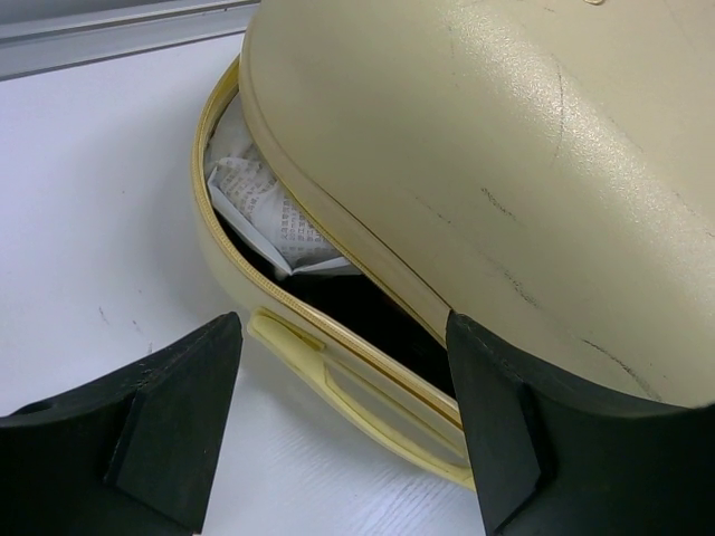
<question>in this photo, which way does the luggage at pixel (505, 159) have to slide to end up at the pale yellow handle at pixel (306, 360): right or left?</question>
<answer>left</answer>
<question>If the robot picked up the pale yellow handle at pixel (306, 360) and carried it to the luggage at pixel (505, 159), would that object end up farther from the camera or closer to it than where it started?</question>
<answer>closer</answer>
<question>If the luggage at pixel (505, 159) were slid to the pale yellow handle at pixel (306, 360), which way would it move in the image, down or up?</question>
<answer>down</answer>
